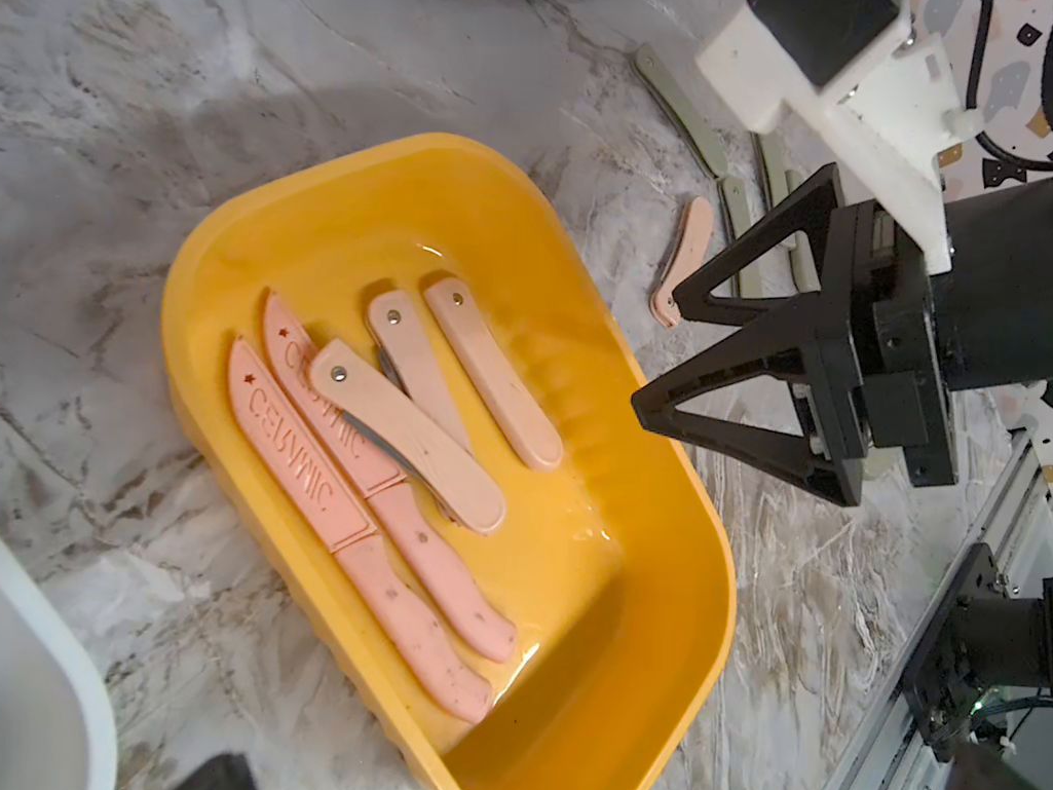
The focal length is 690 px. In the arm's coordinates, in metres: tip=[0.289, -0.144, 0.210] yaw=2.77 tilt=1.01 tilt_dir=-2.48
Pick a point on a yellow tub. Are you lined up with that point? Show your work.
Yellow tub: at (606, 565)
Going straight down, the gripper lands at: (236, 710)
Error right in the image ≈ 0.162 m
Error up in the image ≈ 0.057 m
Image right, in the arm's axes = (cos(yaw), sin(yaw)) = (cos(2.77), sin(2.77)) = (-0.932, 0.363)
Image up, in the arm's axes = (-sin(yaw), cos(yaw)) = (-0.363, -0.932)
Move = error right × image right + error up × image up = 0.162 × (-0.932, 0.363) + 0.057 × (-0.363, -0.932) = (-0.172, 0.006) m
Goal = tip + move = (0.289, -0.144) + (-0.172, 0.006) = (0.117, -0.138) m
Length of the move = √((-0.172)² + 0.006²) = 0.172 m
Lined up (within 0.02 m)? 0.172 ≥ 0.02, so no
